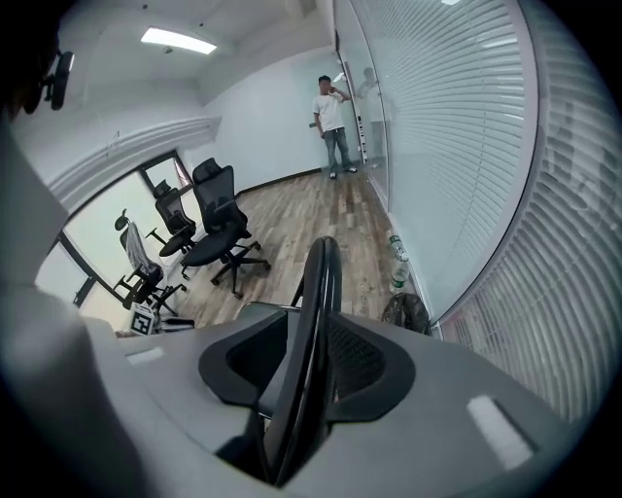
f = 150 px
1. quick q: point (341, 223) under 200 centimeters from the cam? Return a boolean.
True
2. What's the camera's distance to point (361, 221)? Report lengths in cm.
Approximately 145 centimeters.
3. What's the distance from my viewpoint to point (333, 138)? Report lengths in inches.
About 81 inches.
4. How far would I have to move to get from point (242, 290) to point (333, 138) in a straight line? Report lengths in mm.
2534 millimeters
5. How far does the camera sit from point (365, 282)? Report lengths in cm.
98 centimeters or so.
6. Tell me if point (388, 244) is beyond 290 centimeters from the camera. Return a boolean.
False
